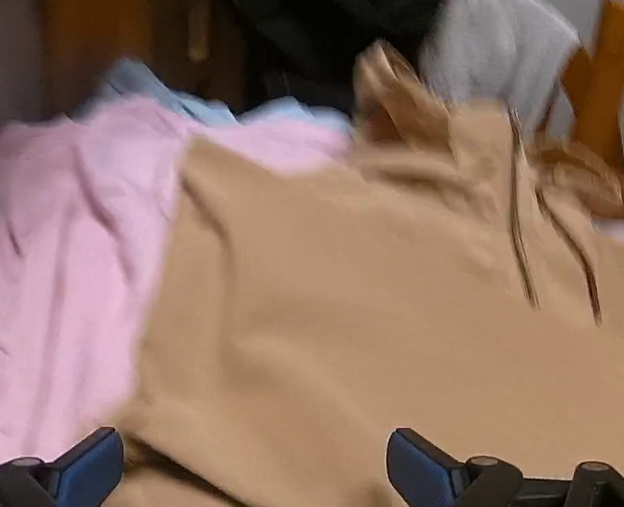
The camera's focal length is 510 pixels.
dist the tan hooded sweatshirt seen at (x=387, y=318) to the grey garment seen at (x=495, y=37)?
=> 29.5 inches
How far does the pink garment seen at (x=44, y=275) sit from point (x=102, y=335)?
=> 2.6 inches
distance camera the tan hooded sweatshirt seen at (x=387, y=318)
=> 11.1 inches
how far away is point (x=492, y=21) from the camera in this shot
=> 31.7 inches
Which is the more faraway one, the grey garment seen at (x=495, y=37) or the pink garment seen at (x=44, y=275)?
=> The grey garment
Please estimate how far point (x=149, y=396) lies from point (x=599, y=80).
=> 21.1 inches
Verify: point (x=599, y=80) has smaller depth from the camera than point (x=270, y=38).
=> Yep
Can you measure point (x=492, y=21) to point (x=86, y=108)?
=> 27.8 inches
